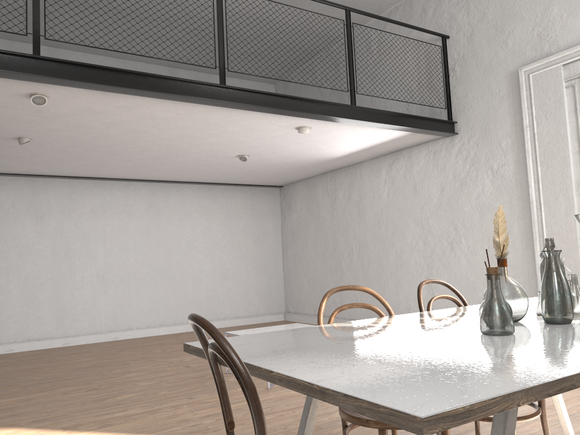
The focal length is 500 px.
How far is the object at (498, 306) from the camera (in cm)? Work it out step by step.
Opposite edges: (496, 266), (496, 335)
Physical size ≈ 21.9 cm
Size in pixels = 335 − 266 = 69 px
Depth = focal length × physical size ÷ size in pixels = 500 × 21.9 ÷ 69 = 158.7 cm
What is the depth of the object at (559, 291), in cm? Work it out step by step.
Opposite edges: (552, 250), (559, 324)
Physical size ≈ 26.3 cm
Size in pixels = √((559 − 552)² + (324 − 250)²) = 74 px
Depth = focal length × physical size ÷ size in pixels = 500 × 26.3 ÷ 74 = 177.7 cm
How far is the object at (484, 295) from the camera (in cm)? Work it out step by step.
Opposite edges: (486, 248), (510, 310)
Physical size ≈ 22.8 cm
Size in pixels = √((510 − 486)² + (310 − 248)²) = 66 px
Depth = focal length × physical size ÷ size in pixels = 500 × 22.8 ÷ 66 = 172.7 cm
